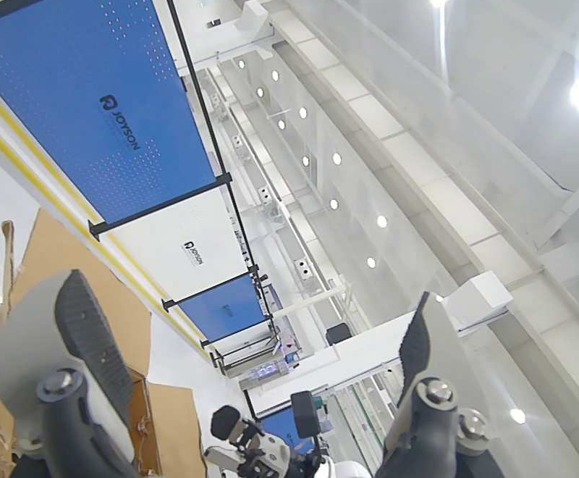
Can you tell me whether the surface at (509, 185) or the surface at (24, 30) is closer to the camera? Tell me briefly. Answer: The surface at (24, 30), by the look of it.
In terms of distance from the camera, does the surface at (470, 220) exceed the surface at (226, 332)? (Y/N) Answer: Y
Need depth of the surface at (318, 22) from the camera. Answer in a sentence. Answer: The surface at (318, 22) sits about 7.46 m away.
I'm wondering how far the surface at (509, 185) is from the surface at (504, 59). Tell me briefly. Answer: Around 1.56 m, point to point.
